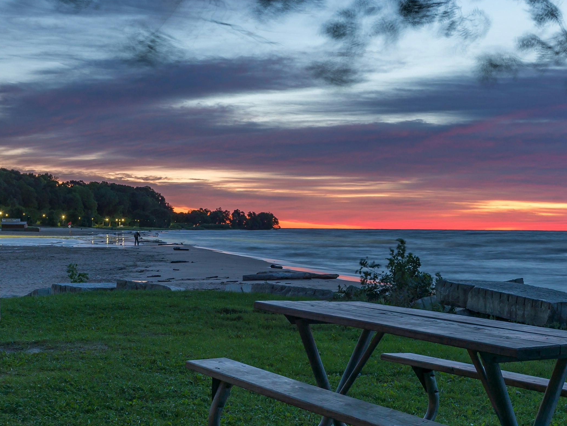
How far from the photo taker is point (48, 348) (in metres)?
6.98

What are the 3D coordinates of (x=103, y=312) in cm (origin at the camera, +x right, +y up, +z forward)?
(-270, -150, 988)

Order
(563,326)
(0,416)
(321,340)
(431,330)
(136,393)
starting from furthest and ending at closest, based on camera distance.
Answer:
(563,326), (321,340), (136,393), (0,416), (431,330)

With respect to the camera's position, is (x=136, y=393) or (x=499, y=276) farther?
(x=499, y=276)

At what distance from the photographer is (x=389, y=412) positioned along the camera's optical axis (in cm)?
317

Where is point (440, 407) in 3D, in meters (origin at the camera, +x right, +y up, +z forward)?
(1.16, -1.47, 5.24)

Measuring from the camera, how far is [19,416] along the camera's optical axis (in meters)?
4.22

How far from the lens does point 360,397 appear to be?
543 cm

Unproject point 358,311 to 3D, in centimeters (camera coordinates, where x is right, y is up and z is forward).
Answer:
(44, -59, 411)

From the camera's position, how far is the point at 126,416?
4420mm

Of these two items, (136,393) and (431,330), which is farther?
(136,393)

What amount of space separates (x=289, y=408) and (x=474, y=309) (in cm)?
684

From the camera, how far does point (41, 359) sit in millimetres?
6285

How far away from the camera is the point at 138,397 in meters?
4.97

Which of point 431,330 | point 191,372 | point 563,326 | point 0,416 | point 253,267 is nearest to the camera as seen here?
point 431,330

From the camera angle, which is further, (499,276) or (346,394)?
(499,276)

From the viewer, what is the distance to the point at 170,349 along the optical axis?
7.08 meters

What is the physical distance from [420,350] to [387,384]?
2050 mm

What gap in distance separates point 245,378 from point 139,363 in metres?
2.90

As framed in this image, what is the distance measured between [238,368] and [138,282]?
1029 cm

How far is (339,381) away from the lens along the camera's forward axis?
5.80 meters

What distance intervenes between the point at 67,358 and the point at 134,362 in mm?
688

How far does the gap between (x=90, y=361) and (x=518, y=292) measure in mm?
7044
